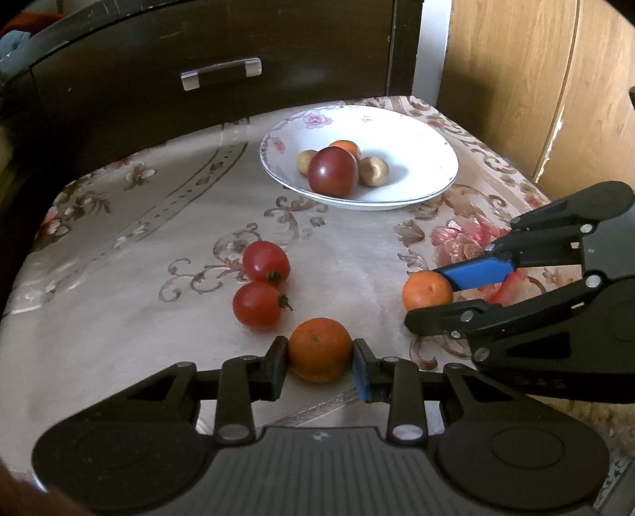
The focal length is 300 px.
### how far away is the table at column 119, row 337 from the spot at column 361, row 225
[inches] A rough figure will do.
7 in

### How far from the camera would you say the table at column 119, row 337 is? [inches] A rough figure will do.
6 in

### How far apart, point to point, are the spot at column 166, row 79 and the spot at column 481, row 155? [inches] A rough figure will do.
14 in

